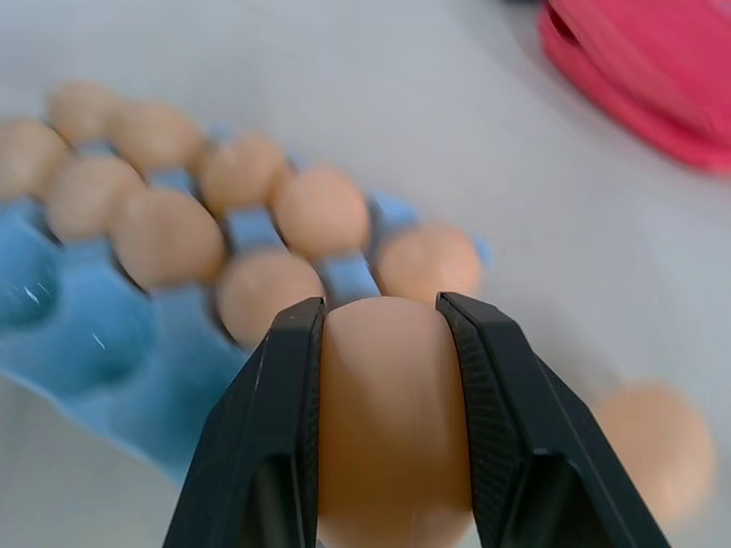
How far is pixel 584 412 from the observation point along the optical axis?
0.062m

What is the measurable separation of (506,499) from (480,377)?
17mm

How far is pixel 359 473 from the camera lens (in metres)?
0.071

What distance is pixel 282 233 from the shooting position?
177mm

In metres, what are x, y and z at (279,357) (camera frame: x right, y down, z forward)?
(-0.012, 0.013, 0.069)

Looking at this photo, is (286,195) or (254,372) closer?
(254,372)

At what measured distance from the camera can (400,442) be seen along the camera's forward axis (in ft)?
0.237

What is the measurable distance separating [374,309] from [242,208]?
0.365 feet

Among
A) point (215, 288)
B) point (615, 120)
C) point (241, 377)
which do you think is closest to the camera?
point (241, 377)

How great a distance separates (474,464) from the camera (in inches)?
2.79

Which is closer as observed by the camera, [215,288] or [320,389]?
[320,389]

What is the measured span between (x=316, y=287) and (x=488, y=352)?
84 mm

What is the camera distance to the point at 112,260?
158 millimetres

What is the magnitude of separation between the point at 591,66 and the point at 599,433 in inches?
12.32

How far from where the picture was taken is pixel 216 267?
15.2cm

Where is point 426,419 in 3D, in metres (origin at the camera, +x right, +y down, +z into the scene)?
(0.011, 0.024, 0.074)

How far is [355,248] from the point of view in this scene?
174 millimetres

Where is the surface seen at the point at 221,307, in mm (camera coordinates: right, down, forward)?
(-45, 11, 146)

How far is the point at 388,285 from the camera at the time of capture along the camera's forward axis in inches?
6.26

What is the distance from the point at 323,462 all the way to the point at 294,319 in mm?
25

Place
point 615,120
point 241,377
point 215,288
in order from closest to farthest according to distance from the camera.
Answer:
point 241,377
point 215,288
point 615,120

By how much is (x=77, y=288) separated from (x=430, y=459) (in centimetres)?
12.9

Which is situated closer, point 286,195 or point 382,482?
point 382,482
